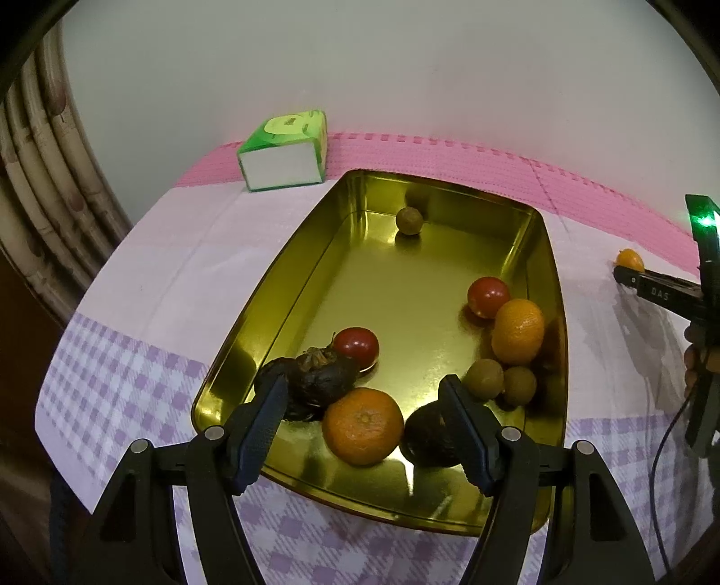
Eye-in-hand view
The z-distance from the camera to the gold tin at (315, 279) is 8.4 in.
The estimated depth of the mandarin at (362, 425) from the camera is 4.8 in.
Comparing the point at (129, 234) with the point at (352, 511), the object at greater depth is the point at (129, 234).
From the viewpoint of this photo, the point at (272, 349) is 7.1 in away.
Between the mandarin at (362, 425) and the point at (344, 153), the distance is 14.2 in.
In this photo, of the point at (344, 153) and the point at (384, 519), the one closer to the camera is the point at (384, 519).
